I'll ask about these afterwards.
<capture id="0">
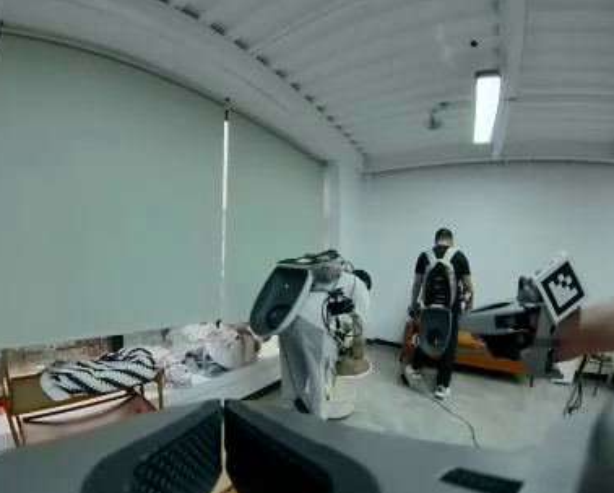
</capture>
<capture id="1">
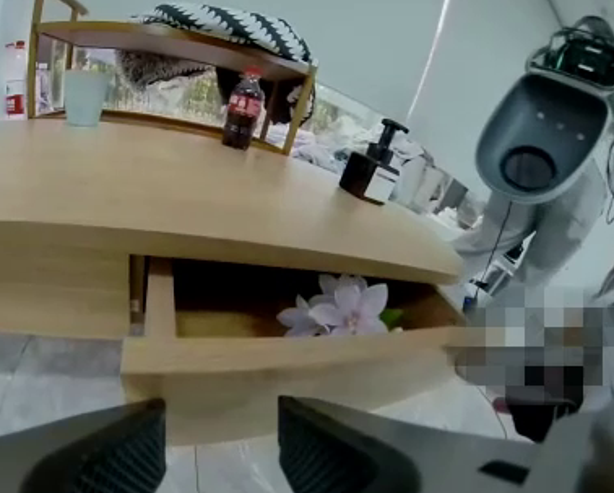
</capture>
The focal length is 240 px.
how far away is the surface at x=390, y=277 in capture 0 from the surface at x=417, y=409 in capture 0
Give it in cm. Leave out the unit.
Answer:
210
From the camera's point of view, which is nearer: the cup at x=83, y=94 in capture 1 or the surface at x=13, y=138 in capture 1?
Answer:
surface at x=13, y=138 in capture 1
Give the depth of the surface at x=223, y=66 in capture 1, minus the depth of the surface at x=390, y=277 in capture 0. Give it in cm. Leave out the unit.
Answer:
-318
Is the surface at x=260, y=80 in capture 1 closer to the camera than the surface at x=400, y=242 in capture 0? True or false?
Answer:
True.
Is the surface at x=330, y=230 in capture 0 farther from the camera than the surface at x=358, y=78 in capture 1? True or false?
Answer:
True.
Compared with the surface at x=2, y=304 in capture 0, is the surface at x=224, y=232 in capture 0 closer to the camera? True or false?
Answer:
False.
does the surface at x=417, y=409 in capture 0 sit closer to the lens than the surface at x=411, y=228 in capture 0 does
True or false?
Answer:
True.
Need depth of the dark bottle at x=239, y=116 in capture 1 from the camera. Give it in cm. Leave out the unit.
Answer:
44
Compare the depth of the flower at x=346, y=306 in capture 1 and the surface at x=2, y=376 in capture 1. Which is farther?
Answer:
surface at x=2, y=376 in capture 1
